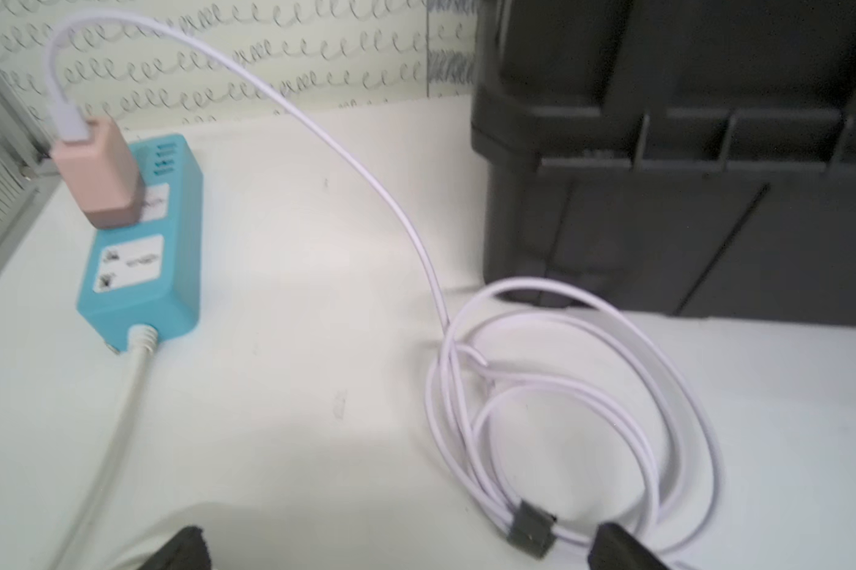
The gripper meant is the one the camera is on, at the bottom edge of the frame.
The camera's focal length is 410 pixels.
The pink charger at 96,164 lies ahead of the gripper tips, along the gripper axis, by 162 mm.
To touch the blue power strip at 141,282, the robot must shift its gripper 137 mm left, 5 mm up and 138 mm forward.
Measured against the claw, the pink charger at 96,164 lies left.
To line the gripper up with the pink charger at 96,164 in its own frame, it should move 159 mm left and 57 mm up.
